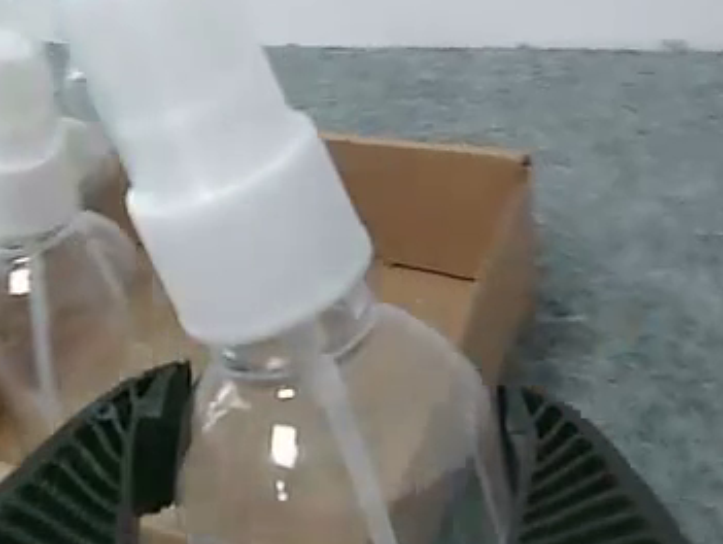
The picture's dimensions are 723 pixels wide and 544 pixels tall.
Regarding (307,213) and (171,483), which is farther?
(171,483)

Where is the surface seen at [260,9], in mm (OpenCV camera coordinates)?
(-54, -141, 489)

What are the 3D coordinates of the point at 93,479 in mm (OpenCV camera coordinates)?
(-30, 23, 104)

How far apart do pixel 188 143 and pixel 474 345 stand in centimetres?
16.8

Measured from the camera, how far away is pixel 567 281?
0.316m

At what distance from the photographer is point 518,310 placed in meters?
0.290

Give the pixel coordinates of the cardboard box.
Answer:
(483, 215)

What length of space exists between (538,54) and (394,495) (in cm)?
36.6

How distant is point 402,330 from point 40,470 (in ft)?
0.149

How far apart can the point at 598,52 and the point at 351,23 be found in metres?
0.128

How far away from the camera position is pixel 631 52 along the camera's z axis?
431 millimetres

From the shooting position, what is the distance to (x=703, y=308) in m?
0.298

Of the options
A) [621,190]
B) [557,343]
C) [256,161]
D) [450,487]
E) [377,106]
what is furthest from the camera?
[377,106]

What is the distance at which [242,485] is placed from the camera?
0.367 feet

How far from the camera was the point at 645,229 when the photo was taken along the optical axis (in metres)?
0.331

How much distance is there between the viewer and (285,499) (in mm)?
110

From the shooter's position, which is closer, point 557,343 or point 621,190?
point 557,343

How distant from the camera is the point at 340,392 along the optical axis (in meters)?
0.109
